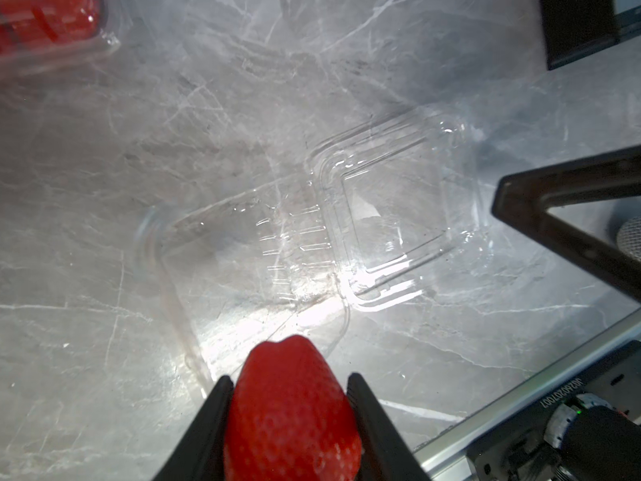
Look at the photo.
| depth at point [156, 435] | 16.9cm. |
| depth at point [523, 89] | 21.2cm. |
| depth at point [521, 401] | 26.1cm. |
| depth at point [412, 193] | 19.8cm. |
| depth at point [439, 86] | 19.2cm. |
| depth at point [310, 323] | 19.0cm. |
